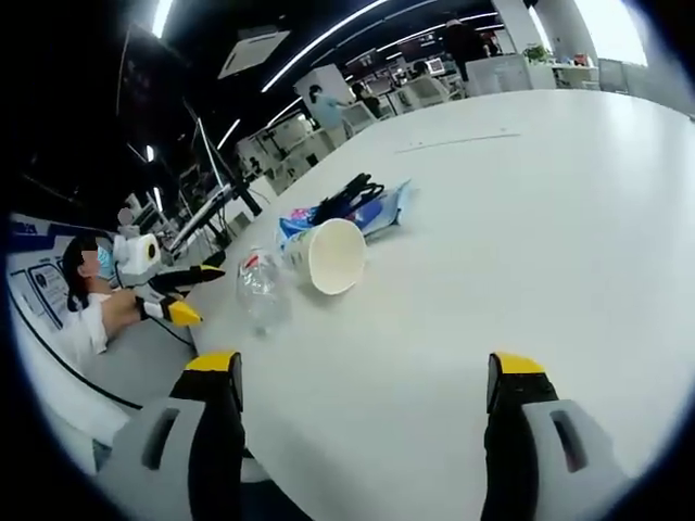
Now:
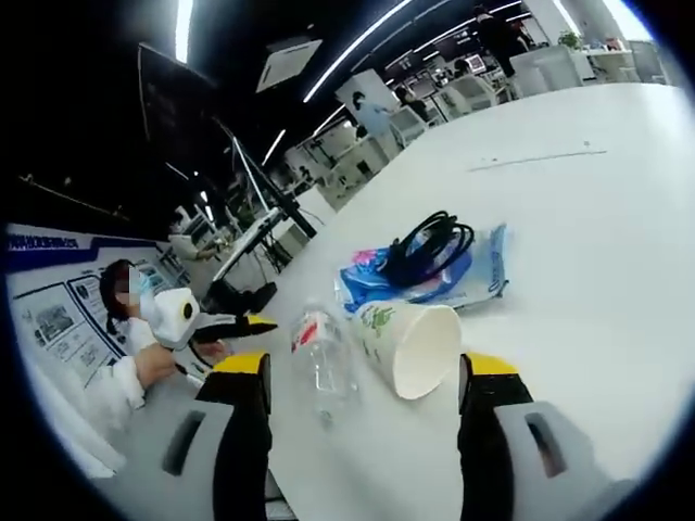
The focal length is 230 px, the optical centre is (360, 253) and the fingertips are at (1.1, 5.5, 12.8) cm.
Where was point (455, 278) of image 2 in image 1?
[367, 218]
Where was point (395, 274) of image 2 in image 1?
[321, 218]
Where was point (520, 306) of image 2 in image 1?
[413, 233]
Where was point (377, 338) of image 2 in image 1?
[300, 245]
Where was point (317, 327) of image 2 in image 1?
[258, 257]
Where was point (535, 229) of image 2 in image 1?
[437, 186]
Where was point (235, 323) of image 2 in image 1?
[189, 271]
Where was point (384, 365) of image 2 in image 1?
[304, 263]
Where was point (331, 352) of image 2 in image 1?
[268, 273]
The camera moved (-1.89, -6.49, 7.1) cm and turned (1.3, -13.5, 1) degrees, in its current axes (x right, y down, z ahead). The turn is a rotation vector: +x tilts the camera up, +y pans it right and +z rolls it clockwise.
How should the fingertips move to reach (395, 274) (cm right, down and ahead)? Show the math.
In image 1: (321, 218)
Lens distortion: small
Corrected for the turn = (321, 218) rotated by (-1.3, 13.5, -1) degrees = (375, 224)
Disparity in y = 224 - 274 = -50 px
Pixels from centre = 224 - 253 = -29 px
Depth = (focal length · move down - pixels from centre · move ahead) / disparity = (230 · (-6.49) - (-29) · 7.1) / (-50) = (-1492.7 - (-205.9)) / (-50) = -1286.8 / (-50) = 25.7 cm
Right of the camera = (x - centre x) · depth / focal length = (395 - 360) · 25.7 / 230 = 3.9 cm
Down from the camera = (y - centre y) · depth / focal length = (274 - 253) · 25.7 / 230 = 2.3 cm
Offset = (right, down, depth) - fingertips = (3.9, 2.3, 25.7) - (1.1, 5.5, 12.8) = (2.8, -3.2, 12.9) cm
Between the fingers? no
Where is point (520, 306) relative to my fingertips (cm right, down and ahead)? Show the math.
In image 1: (413, 233)
Lens distortion: too large to triangulate
Estimated depth ≈ 15.6 cm
Right of the camera ≈ 13.6 cm
Down from the camera ≈ 4.5 cm
Offset = (right, down, depth) - fingertips = (13.6, 4.5, 15.6) - (1.1, 5.5, 12.8) = (12.5, -1.0, 2.8) cm
Between the fingers? no
